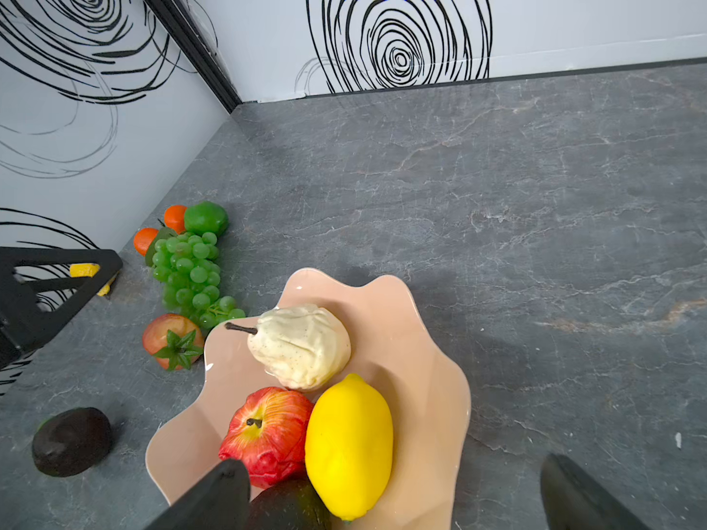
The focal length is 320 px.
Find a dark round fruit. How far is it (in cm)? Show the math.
Location: (70, 445)
Endpoints: (62, 413), (81, 471)
Apparent size = √((81 − 62)² + (471 − 413)²) = 61 px
Physical size ≈ 6.0 cm
Distance = focal length × physical size / apparent size = 320 × 6.0 / 61 = 31.5 cm
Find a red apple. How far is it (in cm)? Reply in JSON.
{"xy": [266, 433], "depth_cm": 22.7}
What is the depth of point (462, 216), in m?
0.358
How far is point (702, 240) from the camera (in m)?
0.264
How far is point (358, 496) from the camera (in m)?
0.206
